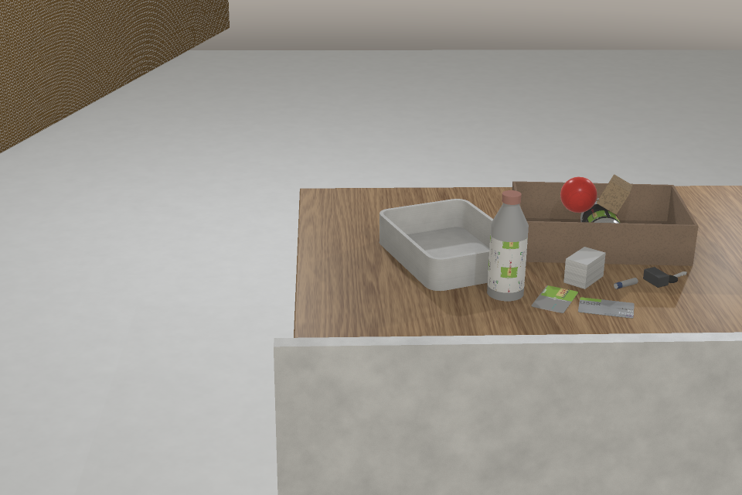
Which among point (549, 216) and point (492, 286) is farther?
point (549, 216)

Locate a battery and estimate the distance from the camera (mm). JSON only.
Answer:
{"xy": [625, 283], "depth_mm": 1839}

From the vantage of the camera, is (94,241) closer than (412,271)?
No

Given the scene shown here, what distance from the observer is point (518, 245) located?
69.11 inches

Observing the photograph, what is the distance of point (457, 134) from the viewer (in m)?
4.938

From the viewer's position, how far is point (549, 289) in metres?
1.831

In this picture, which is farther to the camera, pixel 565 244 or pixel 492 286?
pixel 565 244

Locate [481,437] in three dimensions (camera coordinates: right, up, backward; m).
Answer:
(0.127, -0.219, -1.281)

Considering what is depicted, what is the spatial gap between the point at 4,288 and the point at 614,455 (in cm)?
261.1

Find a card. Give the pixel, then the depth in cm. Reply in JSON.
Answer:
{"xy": [606, 307], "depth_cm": 177.4}

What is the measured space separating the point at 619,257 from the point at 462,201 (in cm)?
30.5

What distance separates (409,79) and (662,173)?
1.715m

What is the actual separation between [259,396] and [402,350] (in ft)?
5.668

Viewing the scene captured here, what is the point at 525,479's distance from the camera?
1.307m

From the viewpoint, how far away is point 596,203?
6.601 ft

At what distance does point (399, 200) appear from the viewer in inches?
86.41

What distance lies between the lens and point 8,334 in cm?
320.1

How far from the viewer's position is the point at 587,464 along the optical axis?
1.303m

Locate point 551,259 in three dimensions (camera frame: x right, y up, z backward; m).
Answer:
(0.313, -0.021, -1.930)
